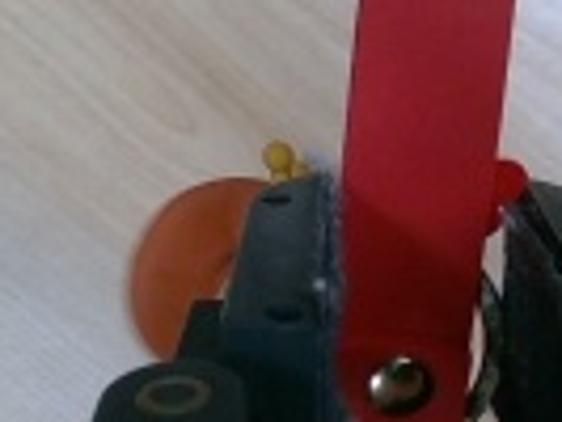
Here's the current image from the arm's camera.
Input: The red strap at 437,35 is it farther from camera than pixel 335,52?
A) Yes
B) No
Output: B
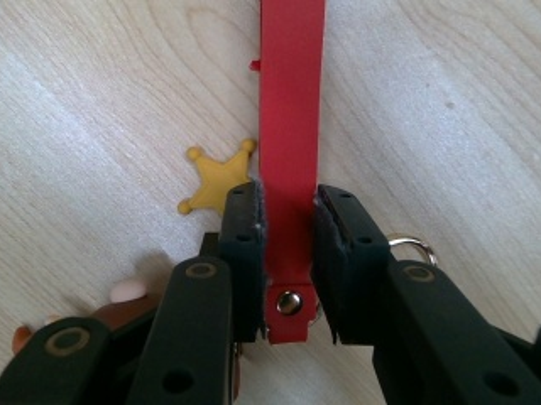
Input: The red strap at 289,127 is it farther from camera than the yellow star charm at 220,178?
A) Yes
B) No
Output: B
